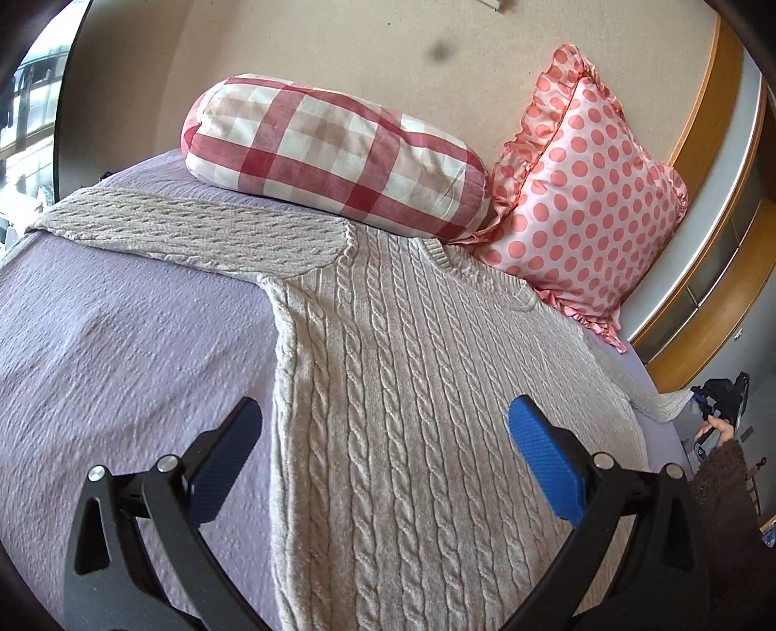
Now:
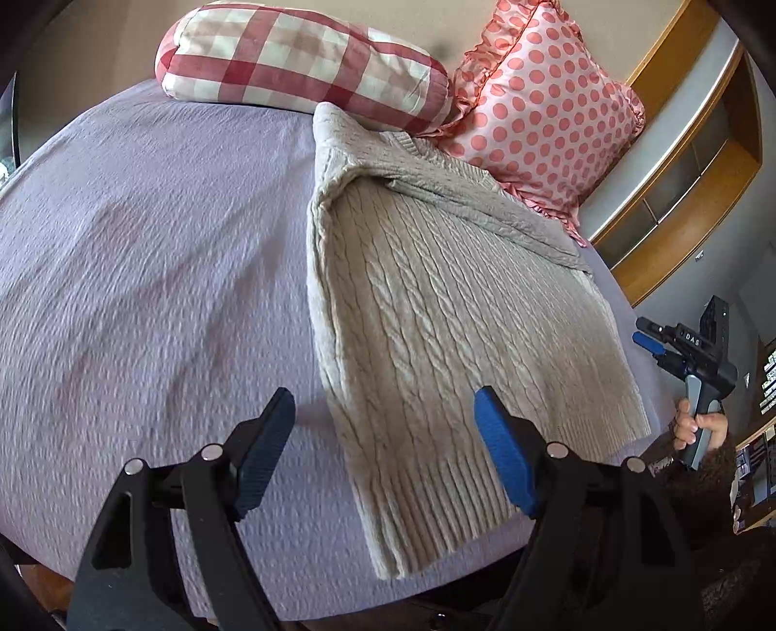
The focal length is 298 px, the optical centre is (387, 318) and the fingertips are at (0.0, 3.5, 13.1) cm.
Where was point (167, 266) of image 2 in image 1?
[139, 411]
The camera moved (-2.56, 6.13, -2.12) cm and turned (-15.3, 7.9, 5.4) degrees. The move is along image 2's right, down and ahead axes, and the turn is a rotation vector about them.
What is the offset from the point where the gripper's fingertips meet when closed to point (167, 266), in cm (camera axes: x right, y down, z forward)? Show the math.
Match in image 1: (139, 411)
Lens distortion: too large to triangulate
Depth ≈ 12.5 cm
Right of the camera ≈ -11.7 cm
Down from the camera ≈ -2.8 cm
From the fingertips = (right, down, depth) − fingertips = (-11.7, -2.8, 12.5) − (0.0, 3.5, 13.1) = (-11.7, -6.3, -0.6) cm
Would the fingertips close on that exact spot? no
